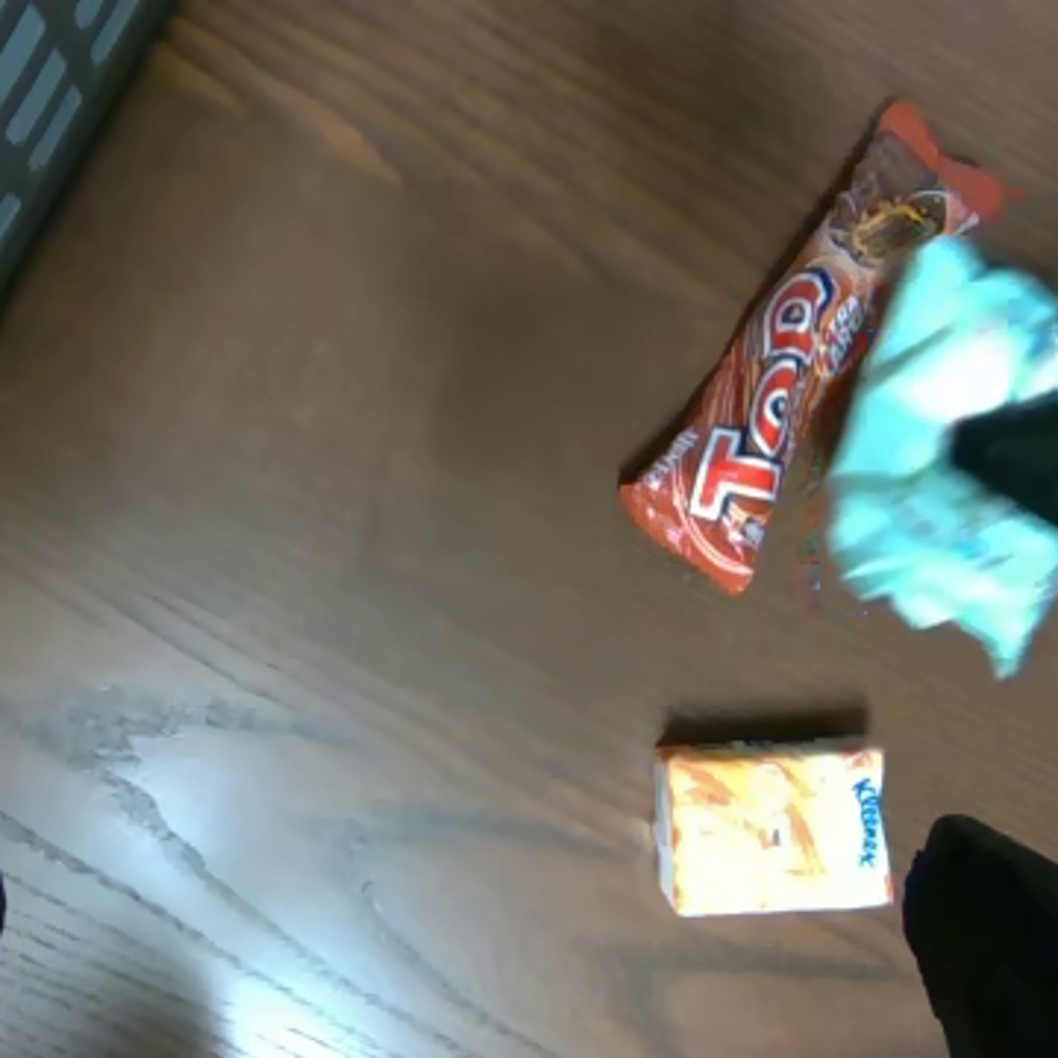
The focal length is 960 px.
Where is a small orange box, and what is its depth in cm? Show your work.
Pixel: (774, 839)
Edge pixels: (656, 833), (882, 822)
Size in the image = √((882 - 656)² + (833 - 822)²) = 226 px
True size ≈ 7.3 cm
Distance = focal length × true size / size in the image = 960 × 7.3 / 226 = 31.0 cm
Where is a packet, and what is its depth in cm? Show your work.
Pixel: (918, 195)
Edge pixels: (674, 550), (946, 160)
Size in the image = √((946 - 674)² + (550 - 160)²) = 475 px
True size ≈ 16.9 cm
Distance = focal length × true size / size in the image = 960 × 16.9 / 475 = 34.2 cm
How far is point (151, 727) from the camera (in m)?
0.324
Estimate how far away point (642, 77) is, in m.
0.338
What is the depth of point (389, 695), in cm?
32.9
